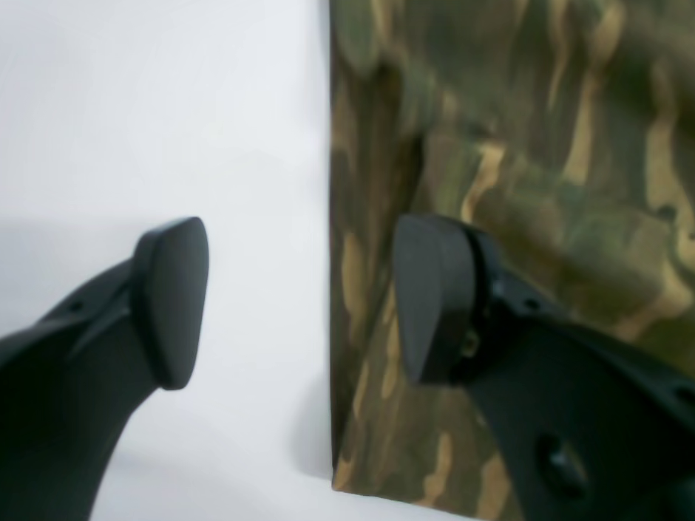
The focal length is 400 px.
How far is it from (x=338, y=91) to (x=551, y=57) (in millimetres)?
99

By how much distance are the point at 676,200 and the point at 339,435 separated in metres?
0.189

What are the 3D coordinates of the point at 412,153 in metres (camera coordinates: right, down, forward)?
(0.031, -0.052, 0.201)

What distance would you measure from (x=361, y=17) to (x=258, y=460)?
0.240m

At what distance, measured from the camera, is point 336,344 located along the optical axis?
209 mm

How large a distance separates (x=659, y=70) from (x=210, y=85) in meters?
0.213

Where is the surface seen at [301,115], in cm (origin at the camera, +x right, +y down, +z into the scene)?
(-2.5, -7.7, 21.3)

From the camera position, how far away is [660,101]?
18.6cm

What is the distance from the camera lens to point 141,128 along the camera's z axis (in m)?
0.223

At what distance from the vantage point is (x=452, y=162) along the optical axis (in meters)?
0.193

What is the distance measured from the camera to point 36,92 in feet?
0.749

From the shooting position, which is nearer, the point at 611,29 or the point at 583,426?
the point at 583,426

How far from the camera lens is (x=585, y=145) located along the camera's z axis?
193 millimetres

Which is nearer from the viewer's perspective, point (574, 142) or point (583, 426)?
point (583, 426)

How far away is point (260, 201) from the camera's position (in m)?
0.217

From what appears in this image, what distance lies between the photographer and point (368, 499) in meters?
0.208

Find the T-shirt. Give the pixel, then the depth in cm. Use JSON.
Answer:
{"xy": [569, 145], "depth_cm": 19.5}
